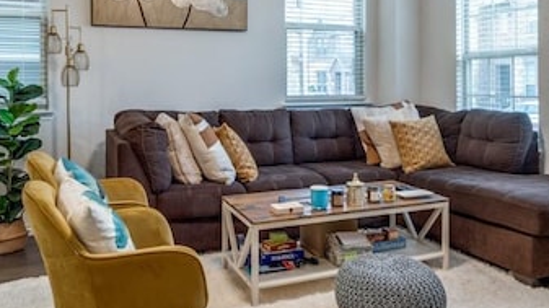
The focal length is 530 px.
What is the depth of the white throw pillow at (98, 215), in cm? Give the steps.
Edge pixels: (59, 181), (121, 253)
Actual size ≈ 31.0 cm
Size in pixels = √((121 - 59)² + (253 - 181)²) = 95 px
Distance from the camera = focal length · actual size / size in pixels = 530 · 31.0 / 95 = 172.9 cm
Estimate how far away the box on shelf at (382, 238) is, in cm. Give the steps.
Edge pixels: (368, 242), (405, 237)
Actual size ≈ 23.0 cm
Size in pixels = √((405 - 368)² + (242 - 237)²) = 37 px
Distance from the camera = focal length · actual size / size in pixels = 530 · 23.0 / 37 = 329.5 cm
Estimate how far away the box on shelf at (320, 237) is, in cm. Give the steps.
Edge pixels: (300, 235), (357, 228)
Actual size ≈ 34.9 cm
Size in pixels = √((357 - 300)² + (235 - 228)²) = 57 px
Distance from the camera = focal length · actual size / size in pixels = 530 · 34.9 / 57 = 324.5 cm
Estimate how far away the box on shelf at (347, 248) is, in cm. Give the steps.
Edge pixels: (328, 248), (372, 248)
Actual size ≈ 25.3 cm
Size in pixels = 372 - 328 = 44 px
Distance from the camera = focal length · actual size / size in pixels = 530 · 25.3 / 44 = 304.8 cm
